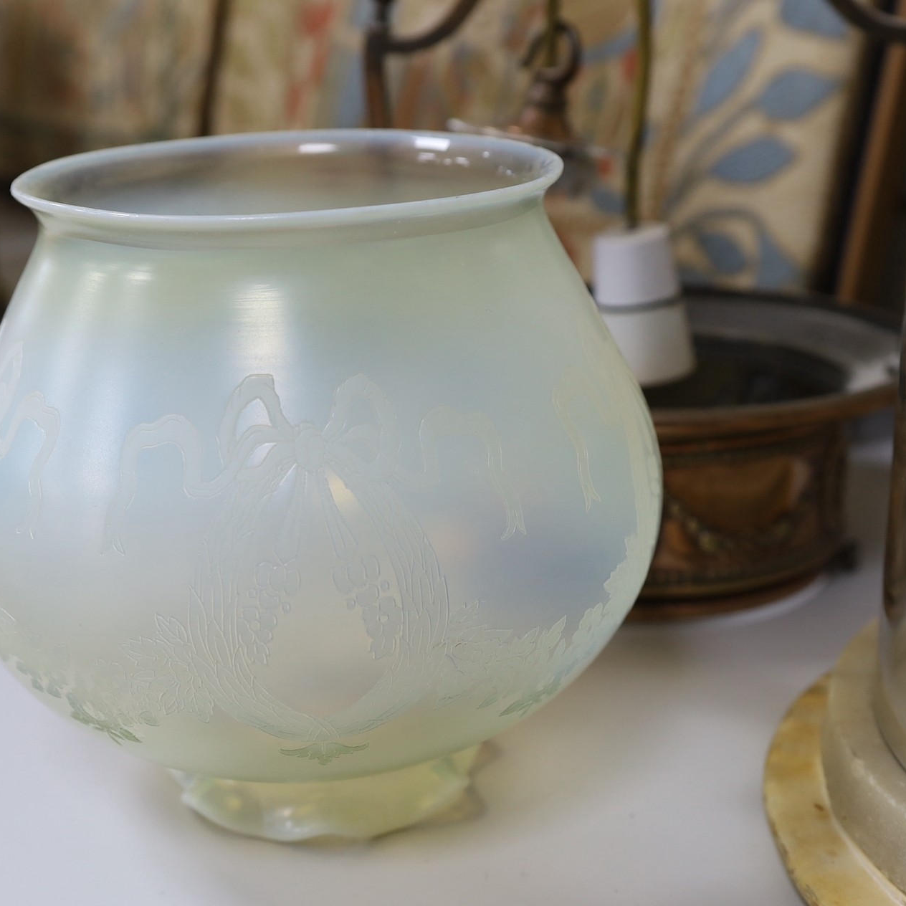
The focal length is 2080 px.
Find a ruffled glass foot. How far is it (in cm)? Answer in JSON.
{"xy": [330, 800], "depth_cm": 52.6}
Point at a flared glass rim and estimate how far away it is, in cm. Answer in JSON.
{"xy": [284, 221], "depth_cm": 44.4}
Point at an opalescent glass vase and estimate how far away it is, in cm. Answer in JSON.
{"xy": [304, 466], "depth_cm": 45.1}
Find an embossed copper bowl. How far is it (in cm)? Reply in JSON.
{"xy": [761, 449], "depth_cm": 61.6}
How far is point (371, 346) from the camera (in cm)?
45.6
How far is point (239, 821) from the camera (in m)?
0.54
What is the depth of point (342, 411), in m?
0.45
